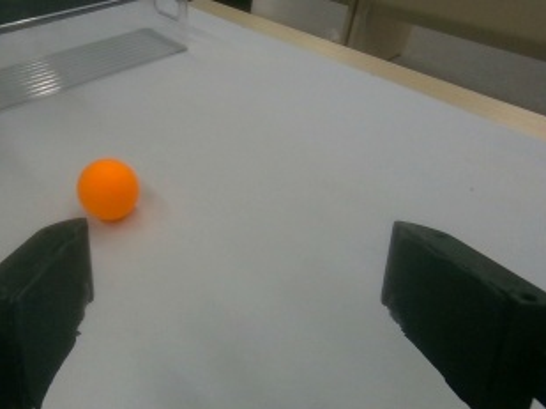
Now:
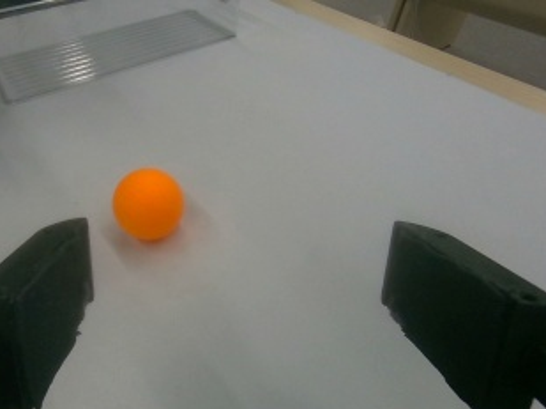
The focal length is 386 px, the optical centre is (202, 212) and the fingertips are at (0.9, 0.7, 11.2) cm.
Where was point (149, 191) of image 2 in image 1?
[109, 178]
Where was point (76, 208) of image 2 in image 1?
[50, 200]
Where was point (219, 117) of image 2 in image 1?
[175, 119]
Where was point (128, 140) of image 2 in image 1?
[92, 142]
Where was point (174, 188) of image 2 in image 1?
[131, 175]
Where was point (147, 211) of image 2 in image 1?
[108, 194]
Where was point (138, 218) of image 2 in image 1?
[100, 203]
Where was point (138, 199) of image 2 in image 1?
[99, 185]
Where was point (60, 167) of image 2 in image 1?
[33, 167]
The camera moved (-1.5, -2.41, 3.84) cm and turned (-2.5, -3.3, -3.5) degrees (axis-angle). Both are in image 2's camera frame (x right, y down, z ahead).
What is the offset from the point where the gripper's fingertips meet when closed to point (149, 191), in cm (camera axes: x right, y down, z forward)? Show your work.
In image 1: (109, 178)
Lens distortion: small
Without the rotation = (109, 178) rotated by (2.5, 3.3, 3.5) degrees = (135, 157)
Disparity in y = 157 - 191 = -34 px
Pixels from centre = 157 - 212 = -55 px
Depth = (focal length * move down - pixels from centre * move ahead) / disparity = (386 * (-2.41) - (-55) * 3.84) / (-34) = (-930.26 - (-211.2)) / (-34) = -719.06 / (-34) = 21.1 cm
Right of the camera = (x - centre x) * depth / focal length = (149 - 202) * 21.1 / 386 = -2.9 cm
Down from the camera = (y - centre y) * depth / focal length = (191 - 212) * 21.1 / 386 = -1.1 cm
Offset = (right, down, depth) - fingertips = (-2.9, -1.1, 21.1) - (0.9, 0.7, 11.2) = (-3.8, -1.8, 9.9) cm
Between the fingers? no
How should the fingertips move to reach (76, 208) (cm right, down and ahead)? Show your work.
In image 1: (50, 200)
Lens distortion: small
Without the rotation = (50, 200) rotated by (2.5, 3.3, 3.5) degrees = (76, 175)
Disparity in y = 175 - 208 = -33 px
Pixels from centre = 175 - 212 = -37 px
Depth = (focal length * move down - pixels from centre * move ahead) / disparity = (386 * (-2.41) - (-37) * 3.84) / (-33) = (-930.26 - (-142.08)) / (-33) = -788.18 / (-33) = 23.9 cm
Right of the camera = (x - centre x) * depth / focal length = (76 - 202) * 23.9 / 386 = -7.8 cm
Down from the camera = (y - centre y) * depth / focal length = (208 - 212) * 23.9 / 386 = -0.2 cm
Offset = (right, down, depth) - fingertips = (-7.8, -0.2, 23.9) - (0.9, 0.7, 11.2) = (-8.7, -0.9, 12.7) cm
Between the fingers? no
